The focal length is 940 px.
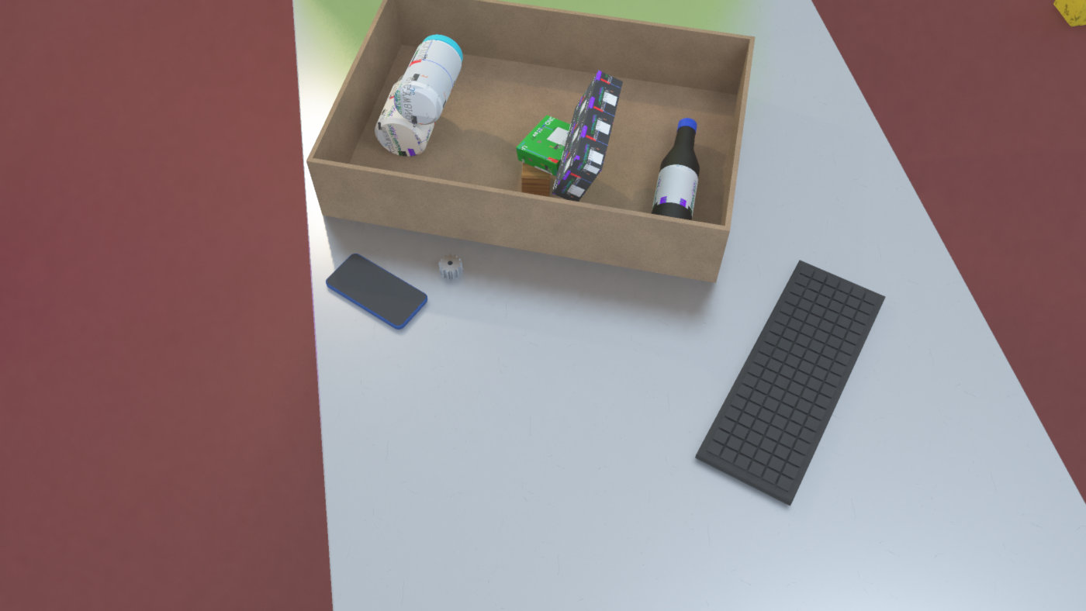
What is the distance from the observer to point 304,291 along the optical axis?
91.92 inches

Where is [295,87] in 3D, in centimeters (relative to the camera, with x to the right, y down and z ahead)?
(-72.3, -63.7, 274.1)

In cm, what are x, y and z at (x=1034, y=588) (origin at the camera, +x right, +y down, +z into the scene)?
(58.2, 33.6, 111.3)

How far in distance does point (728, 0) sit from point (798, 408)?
84.7 cm

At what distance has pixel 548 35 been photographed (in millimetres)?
1557

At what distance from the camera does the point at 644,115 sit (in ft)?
5.078

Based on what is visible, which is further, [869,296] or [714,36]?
[714,36]

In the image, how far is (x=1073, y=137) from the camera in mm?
2638

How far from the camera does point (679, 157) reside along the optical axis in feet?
4.642

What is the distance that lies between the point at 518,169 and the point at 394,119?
0.206 meters

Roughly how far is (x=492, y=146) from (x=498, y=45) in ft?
0.679

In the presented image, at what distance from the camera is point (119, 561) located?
1949mm

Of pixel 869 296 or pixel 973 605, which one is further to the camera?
pixel 869 296

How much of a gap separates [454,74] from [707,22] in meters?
0.522

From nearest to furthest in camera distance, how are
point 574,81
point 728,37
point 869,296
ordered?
point 869,296
point 728,37
point 574,81

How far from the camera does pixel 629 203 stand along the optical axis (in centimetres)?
144.1

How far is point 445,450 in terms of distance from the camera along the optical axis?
121.1 centimetres
